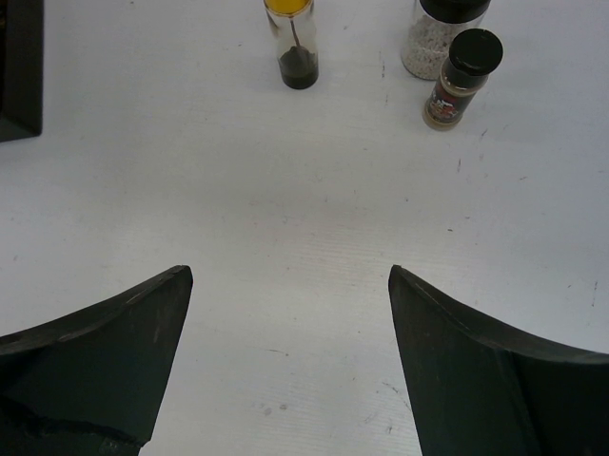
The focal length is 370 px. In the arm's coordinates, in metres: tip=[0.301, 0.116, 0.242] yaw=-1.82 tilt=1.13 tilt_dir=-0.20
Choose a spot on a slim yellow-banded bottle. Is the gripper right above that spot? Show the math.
Slim yellow-banded bottle: at (293, 42)
Spot straight below the gripper: (321, 303)
Offset right in the picture: about -0.020 m
Offset up in the picture: about 0.233 m
Picture right, in the arm's axes = (cos(yaw), sin(yaw)) = (cos(-1.82), sin(-1.82)) = (-0.247, -0.969)
Picture up, in the arm's axes = (-sin(yaw), cos(yaw)) = (0.969, -0.247)
Move = offset right * picture right + offset up * picture up = -0.020 * (-0.247, -0.969) + 0.233 * (0.969, -0.247) = (0.231, -0.038) m
New position = tip + move = (0.301, 0.116) + (0.231, -0.038) = (0.532, 0.078) m
Length of the move = sqrt(0.231^2 + (-0.038)^2) = 0.234 m
Lined up (within 0.02 m)? 0.234 >= 0.02, so no
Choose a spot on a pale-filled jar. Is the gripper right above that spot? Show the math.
Pale-filled jar: at (439, 39)
Spot straight below the gripper: (321, 303)
Offset right in the picture: about 0.114 m
Offset up in the picture: about 0.237 m
Picture right, in the arm's axes = (cos(yaw), sin(yaw)) = (cos(-1.82), sin(-1.82)) = (-0.247, -0.969)
Picture up, in the arm's axes = (-sin(yaw), cos(yaw)) = (0.969, -0.247)
Move = offset right * picture right + offset up * picture up = 0.114 * (-0.247, -0.969) + 0.237 * (0.969, -0.247) = (0.201, -0.169) m
New position = tip + move = (0.301, 0.116) + (0.201, -0.169) = (0.502, -0.053) m
Length of the move = sqrt(0.201^2 + (-0.169)^2) = 0.263 m
Lined up (within 0.02 m)? 0.263 >= 0.02, so no
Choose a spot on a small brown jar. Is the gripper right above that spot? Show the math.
Small brown jar: at (462, 81)
Spot straight below the gripper: (321, 303)
Offset right in the picture: about 0.123 m
Offset up in the picture: about 0.176 m
Picture right, in the arm's axes = (cos(yaw), sin(yaw)) = (cos(-1.82), sin(-1.82)) = (-0.247, -0.969)
Picture up, in the arm's axes = (-sin(yaw), cos(yaw)) = (0.969, -0.247)
Move = offset right * picture right + offset up * picture up = 0.123 * (-0.247, -0.969) + 0.176 * (0.969, -0.247) = (0.140, -0.163) m
New position = tip + move = (0.301, 0.116) + (0.140, -0.163) = (0.441, -0.047) m
Length of the move = sqrt(0.140^2 + (-0.163)^2) = 0.215 m
Lined up (within 0.02 m)? 0.215 >= 0.02, so no
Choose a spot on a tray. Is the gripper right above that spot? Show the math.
Tray: at (17, 66)
Spot straight below the gripper: (321, 303)
Offset right in the picture: about -0.329 m
Offset up in the picture: about 0.252 m
Picture right, in the arm's axes = (cos(yaw), sin(yaw)) = (cos(-1.82), sin(-1.82)) = (-0.247, -0.969)
Picture up, in the arm's axes = (-sin(yaw), cos(yaw)) = (0.969, -0.247)
Move = offset right * picture right + offset up * picture up = -0.329 * (-0.247, -0.969) + 0.252 * (0.969, -0.247) = (0.325, 0.257) m
New position = tip + move = (0.301, 0.116) + (0.325, 0.257) = (0.626, 0.373) m
Length of the move = sqrt(0.325^2 + 0.257^2) = 0.414 m
Lined up (within 0.02 m)? 0.414 >= 0.02, so no
